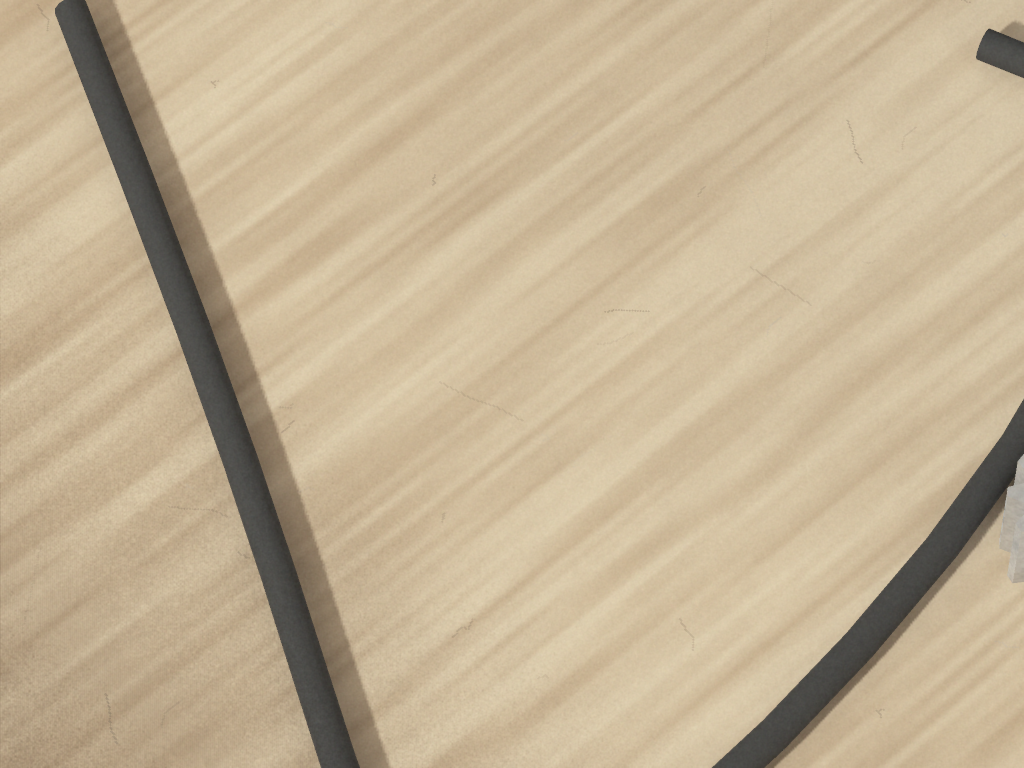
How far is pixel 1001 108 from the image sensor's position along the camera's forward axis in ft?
3.006

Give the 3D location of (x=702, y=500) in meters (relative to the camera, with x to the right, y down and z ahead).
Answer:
(0.036, 0.022, 0.871)

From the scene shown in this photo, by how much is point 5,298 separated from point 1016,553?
200 mm

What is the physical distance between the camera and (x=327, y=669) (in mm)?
849

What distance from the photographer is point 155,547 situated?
867 millimetres

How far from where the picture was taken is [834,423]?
87.9cm

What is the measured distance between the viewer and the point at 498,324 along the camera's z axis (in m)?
0.892

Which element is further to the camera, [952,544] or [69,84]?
[69,84]

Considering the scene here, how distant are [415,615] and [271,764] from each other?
40mm

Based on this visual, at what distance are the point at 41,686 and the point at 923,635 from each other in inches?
6.37

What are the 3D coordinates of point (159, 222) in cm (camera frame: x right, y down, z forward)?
(-6.8, -3.1, 89.7)

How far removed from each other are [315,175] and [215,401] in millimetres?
58

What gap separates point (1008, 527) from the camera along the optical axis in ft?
2.813

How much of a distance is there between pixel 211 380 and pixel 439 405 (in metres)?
0.043

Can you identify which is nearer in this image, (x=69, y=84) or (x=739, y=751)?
(x=739, y=751)

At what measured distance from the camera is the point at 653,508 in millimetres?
870

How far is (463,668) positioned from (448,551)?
0.025m

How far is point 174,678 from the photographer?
85.3cm

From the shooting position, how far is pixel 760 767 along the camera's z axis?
32.98 inches

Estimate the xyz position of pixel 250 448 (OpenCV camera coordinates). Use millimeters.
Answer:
(-49, 12, 871)
